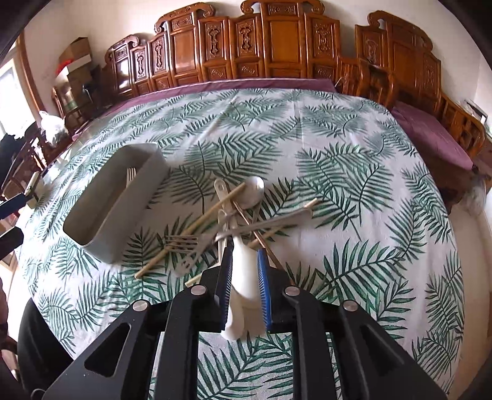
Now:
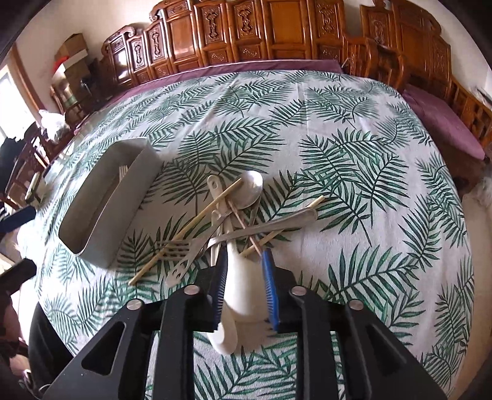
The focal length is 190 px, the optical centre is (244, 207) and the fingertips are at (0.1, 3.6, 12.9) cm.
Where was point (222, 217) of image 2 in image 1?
[228, 216]
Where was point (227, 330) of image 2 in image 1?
[234, 315]
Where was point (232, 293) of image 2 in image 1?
[240, 281]
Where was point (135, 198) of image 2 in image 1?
[143, 199]
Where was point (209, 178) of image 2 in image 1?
[216, 182]
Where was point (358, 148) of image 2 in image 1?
[347, 159]
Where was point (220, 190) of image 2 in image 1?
[226, 193]
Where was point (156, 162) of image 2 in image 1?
[163, 167]
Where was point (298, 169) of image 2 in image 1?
[294, 176]
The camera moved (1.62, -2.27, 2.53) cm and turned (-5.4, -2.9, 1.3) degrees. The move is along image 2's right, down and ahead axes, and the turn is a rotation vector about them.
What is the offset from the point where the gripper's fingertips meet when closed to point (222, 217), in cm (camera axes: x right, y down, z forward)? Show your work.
Same point in image 1: (228, 216)
Lens distortion: small
With the camera's turn undone = (228, 216) rotated by (5.4, 2.9, -1.3) degrees = (238, 198)
Parallax in y = 198 - 217 = -19 px
Pixels from centre = 198 - 207 = -9 px
Depth = (focal length * move down - pixels from centre * move ahead) / parallax = (190 * (-2.27) - (-9) * 2.53) / (-19) = (-431.3 - (-22.77)) / (-19) = -408.53 / (-19) = 21.5 cm
Right of the camera = (x - centre x) * depth / focal length = (222 - 244) * 21.5 / 190 = -2.5 cm
Down from the camera = (y - centre y) * depth / focal length = (217 - 207) * 21.5 / 190 = 1.1 cm
Offset = (right, down, depth) - fingertips = (-2.5, 1.1, 21.5) - (0.1, 3.6, 12.9) = (-2.6, -2.5, 8.6) cm
Would the fingertips close on that exact spot? no
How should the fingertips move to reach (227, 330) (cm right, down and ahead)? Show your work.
Same point in image 1: (234, 315)
Lens distortion: too large to triangulate
Depth ≈ 13.7 cm
Right of the camera ≈ -1.5 cm
Down from the camera ≈ 10.4 cm
Offset = (right, down, depth) - fingertips = (-1.5, 10.4, 13.7) - (0.1, 3.6, 12.9) = (-1.6, 6.8, 0.8) cm
Would the fingertips close on that exact spot? no
